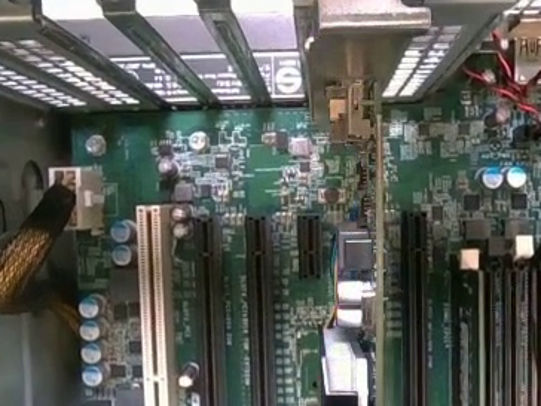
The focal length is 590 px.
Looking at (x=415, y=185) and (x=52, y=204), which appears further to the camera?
(x=415, y=185)

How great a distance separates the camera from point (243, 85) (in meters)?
0.202

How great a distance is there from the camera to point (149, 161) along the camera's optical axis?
23.7 cm

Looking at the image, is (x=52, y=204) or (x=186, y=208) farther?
(x=186, y=208)

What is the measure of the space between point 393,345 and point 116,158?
0.132 metres

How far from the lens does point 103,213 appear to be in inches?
9.34

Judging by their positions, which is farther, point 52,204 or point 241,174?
point 241,174

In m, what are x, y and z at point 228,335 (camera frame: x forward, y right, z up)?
(0.233, -0.017, -0.053)

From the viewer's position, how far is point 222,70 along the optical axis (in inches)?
7.25

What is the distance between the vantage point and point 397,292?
228 mm

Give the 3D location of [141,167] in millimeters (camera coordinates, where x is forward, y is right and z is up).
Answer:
(237, -50, 14)

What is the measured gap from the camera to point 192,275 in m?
0.234

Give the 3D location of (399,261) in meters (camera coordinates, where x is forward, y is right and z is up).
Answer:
(0.227, 0.050, -0.023)

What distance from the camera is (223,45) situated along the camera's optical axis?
158mm

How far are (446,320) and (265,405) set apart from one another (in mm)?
80

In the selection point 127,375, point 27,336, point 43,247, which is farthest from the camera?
point 127,375

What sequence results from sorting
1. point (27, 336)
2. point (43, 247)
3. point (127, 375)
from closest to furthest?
point (43, 247) → point (27, 336) → point (127, 375)

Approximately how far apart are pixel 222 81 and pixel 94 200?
7.0cm

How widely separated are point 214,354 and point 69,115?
11.1 centimetres

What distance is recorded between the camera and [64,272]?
0.233 meters

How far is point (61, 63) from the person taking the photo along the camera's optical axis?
6.57 inches

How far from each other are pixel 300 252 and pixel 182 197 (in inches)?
2.03

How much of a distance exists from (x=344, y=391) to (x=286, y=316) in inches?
3.46
